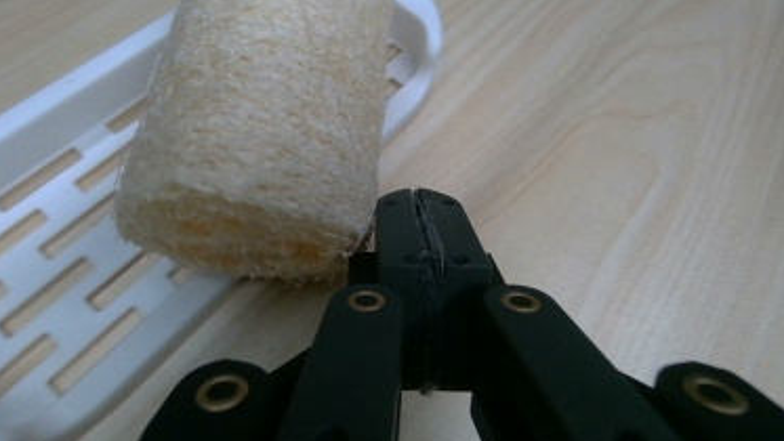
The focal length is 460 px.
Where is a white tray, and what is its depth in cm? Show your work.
Position in the image: (64, 309)
Endpoints: (21, 103), (92, 419)
Span in pixels = √((92 − 21)² + (419 − 103)²) = 324 px
Actual span ≈ 7.5 cm
Distance = focal length × actual span / span in pixels = 460 × 7.5 / 324 = 10.6 cm
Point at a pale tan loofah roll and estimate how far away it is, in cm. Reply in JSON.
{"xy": [249, 183], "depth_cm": 7.9}
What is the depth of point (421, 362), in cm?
7.7
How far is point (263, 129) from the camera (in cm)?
8.2
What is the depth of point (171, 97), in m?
0.082
